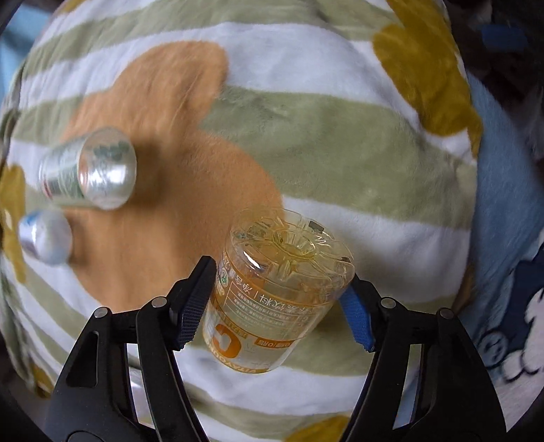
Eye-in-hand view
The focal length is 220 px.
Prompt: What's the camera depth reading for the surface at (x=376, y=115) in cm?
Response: around 13.6 cm

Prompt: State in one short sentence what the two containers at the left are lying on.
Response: The two containers are lying on the patterned fabric.

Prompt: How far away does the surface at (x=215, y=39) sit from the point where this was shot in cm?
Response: around 14.3 cm

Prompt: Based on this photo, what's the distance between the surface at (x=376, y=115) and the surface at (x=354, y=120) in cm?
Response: around 2.0 cm

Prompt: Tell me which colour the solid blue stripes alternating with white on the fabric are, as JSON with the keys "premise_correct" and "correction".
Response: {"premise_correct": false, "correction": "The stripes alternating with white on the fabric are green, not blue."}

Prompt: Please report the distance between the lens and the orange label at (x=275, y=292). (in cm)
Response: around 7.9 cm

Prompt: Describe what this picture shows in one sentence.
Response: A black two-fingered gripper is around a clear container with an orange label, above a patterned fabric where two other containers lie to the left.

